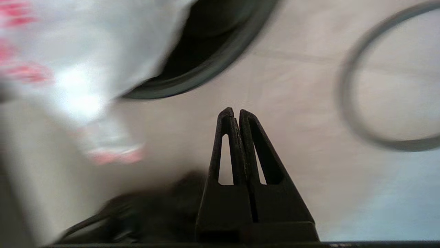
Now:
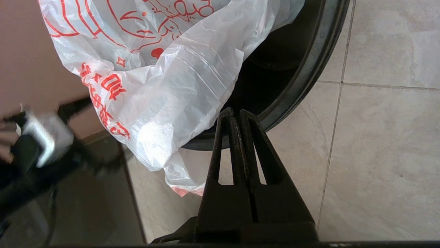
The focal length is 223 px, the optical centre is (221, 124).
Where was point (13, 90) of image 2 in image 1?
out of view
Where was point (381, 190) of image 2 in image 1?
[287, 146]
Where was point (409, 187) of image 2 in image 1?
[306, 140]
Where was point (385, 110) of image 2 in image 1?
[293, 77]
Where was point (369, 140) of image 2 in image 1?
[280, 103]
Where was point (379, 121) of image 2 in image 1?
[288, 87]
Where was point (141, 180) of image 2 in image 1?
[35, 169]
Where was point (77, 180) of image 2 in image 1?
out of view
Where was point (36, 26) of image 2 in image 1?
out of view
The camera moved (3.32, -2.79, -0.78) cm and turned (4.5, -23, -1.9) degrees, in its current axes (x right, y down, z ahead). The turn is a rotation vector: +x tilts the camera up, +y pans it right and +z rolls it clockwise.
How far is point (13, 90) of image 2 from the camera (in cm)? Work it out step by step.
Same point in image 1: out of view, so can't triangulate
Depth by eye ≈ 49.9 cm
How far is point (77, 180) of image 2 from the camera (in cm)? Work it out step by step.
Same point in image 1: out of view, so can't triangulate
Depth by eye ≈ 71.1 cm
